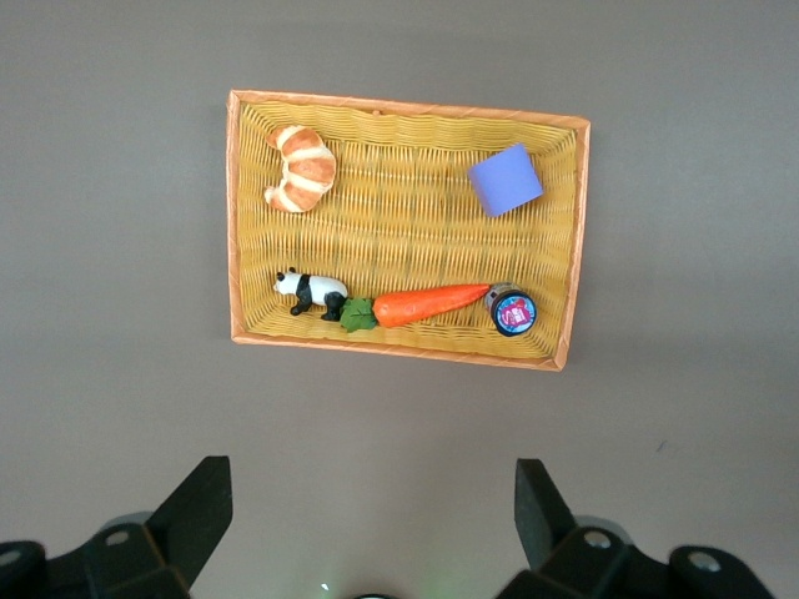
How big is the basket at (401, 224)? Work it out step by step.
Actual span ≈ 39.6 cm
Edges: (227, 215), (580, 244)
Span in the image = √((580 − 227)² + (244 − 215)²) = 354 px
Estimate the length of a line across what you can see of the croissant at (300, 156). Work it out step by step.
Actual span ≈ 9.7 cm
Edges: (298, 212), (302, 126)
Span in the image = √((302 − 298)² + (212 − 126)²) = 86 px
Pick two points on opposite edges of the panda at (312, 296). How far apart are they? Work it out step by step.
Actual span ≈ 8.8 cm
Edges: (274, 286), (342, 305)
Span in the image = √((342 − 274)² + (305 − 286)²) = 71 px
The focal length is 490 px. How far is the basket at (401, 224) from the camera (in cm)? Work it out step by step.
Distance = focal length × actual span / span in the image = 490 × 39.6 / 354 = 54.8 cm
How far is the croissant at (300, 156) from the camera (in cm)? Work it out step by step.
Distance = focal length × actual span / span in the image = 490 × 9.7 / 86 = 55.3 cm
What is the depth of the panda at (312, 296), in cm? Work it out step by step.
Distance = focal length × actual span / span in the image = 490 × 8.8 / 71 = 60.7 cm
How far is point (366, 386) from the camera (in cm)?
63.6
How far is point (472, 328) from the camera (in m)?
0.608
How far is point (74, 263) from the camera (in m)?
0.619
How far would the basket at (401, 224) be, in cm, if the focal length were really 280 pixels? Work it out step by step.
Distance = focal length × actual span / span in the image = 280 × 39.6 / 354 = 31.3 cm
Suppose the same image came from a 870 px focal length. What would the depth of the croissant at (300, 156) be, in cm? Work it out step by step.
Distance = focal length × actual span / span in the image = 870 × 9.7 / 86 = 98.1 cm
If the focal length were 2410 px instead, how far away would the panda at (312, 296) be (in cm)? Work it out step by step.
Distance = focal length × actual span / span in the image = 2410 × 8.8 / 71 = 298.7 cm
